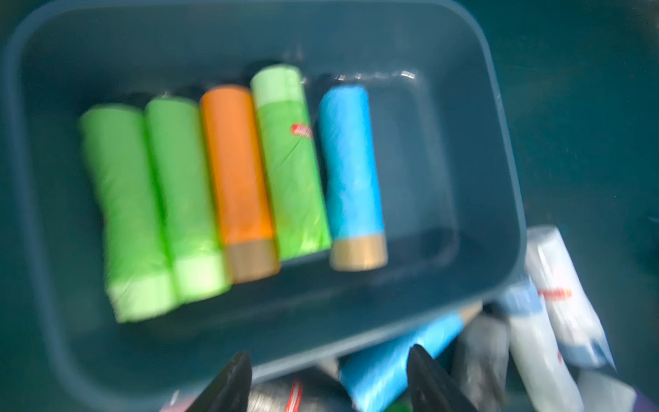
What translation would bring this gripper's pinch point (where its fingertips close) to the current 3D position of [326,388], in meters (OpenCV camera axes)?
(0.002, 0.100, 0.125)

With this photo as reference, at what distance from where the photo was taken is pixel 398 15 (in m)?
0.188

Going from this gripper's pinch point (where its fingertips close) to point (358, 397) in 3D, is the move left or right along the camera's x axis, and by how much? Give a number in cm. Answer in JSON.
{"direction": "right", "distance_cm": 2.9}

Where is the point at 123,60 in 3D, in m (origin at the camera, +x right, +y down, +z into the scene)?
(-0.155, -0.116, 0.177)

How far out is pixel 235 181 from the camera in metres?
0.181

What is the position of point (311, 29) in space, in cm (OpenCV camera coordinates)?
(-1.1, -14.7, 18.9)

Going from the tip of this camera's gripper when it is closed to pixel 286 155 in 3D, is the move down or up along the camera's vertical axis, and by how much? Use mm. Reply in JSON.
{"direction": "up", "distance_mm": 98}

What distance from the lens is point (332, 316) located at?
20.7cm

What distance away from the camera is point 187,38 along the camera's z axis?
0.174 metres

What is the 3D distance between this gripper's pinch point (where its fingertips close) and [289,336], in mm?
105

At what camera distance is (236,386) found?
0.076 m

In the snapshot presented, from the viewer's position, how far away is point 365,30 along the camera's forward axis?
19.6 centimetres

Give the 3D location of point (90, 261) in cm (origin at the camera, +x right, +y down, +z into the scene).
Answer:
(-16.6, 2.6, 16.2)

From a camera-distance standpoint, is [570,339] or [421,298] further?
[570,339]

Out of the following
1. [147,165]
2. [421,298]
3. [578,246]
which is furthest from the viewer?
[578,246]

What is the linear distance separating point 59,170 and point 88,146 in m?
0.027

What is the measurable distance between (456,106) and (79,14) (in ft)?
0.964

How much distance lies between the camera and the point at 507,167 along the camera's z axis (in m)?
0.189

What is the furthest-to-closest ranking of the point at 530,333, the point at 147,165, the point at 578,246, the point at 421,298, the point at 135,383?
the point at 578,246, the point at 530,333, the point at 421,298, the point at 147,165, the point at 135,383

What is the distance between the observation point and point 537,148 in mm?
296

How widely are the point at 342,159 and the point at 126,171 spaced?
165mm

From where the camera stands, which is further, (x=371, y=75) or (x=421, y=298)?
(x=371, y=75)

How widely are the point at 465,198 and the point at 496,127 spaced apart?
0.219 feet

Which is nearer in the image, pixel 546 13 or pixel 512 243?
pixel 512 243

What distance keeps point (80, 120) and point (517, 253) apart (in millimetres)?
358

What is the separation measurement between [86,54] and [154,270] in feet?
0.493

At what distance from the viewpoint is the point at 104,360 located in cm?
15.0
